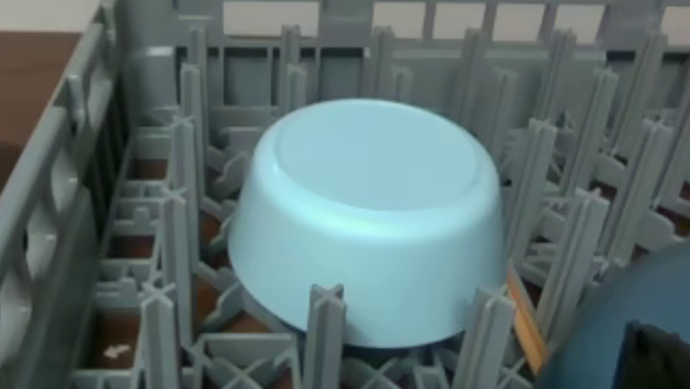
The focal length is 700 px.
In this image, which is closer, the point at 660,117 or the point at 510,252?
the point at 510,252

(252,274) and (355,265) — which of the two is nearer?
(355,265)

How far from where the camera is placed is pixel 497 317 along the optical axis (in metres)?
0.231

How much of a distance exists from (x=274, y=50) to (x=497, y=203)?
22.1 centimetres

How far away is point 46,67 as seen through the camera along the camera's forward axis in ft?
1.718

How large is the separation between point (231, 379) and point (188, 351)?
2.4 centimetres

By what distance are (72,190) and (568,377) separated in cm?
20.4

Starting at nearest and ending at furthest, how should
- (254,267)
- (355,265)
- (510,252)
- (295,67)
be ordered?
(355,265) < (254,267) < (510,252) < (295,67)

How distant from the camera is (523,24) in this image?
0.498 m

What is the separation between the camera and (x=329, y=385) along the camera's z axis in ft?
0.781

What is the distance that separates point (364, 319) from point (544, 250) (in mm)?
147

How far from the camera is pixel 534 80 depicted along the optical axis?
0.471m

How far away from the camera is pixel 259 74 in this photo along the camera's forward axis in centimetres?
45.4

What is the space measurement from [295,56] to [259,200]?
19.9 cm

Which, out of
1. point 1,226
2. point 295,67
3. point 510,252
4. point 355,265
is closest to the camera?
point 1,226

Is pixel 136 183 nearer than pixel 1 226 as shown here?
No

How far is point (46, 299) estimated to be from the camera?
10.01 inches

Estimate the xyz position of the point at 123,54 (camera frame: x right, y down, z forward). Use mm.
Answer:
(-135, -85, 409)

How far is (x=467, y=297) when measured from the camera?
26.8cm

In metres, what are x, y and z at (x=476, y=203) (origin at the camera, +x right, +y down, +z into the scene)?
(0.047, 0.003, 0.264)

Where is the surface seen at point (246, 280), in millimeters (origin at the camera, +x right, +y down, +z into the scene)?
(-40, 34, 278)

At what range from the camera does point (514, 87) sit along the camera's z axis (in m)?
0.465

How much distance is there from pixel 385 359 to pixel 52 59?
1.300 feet
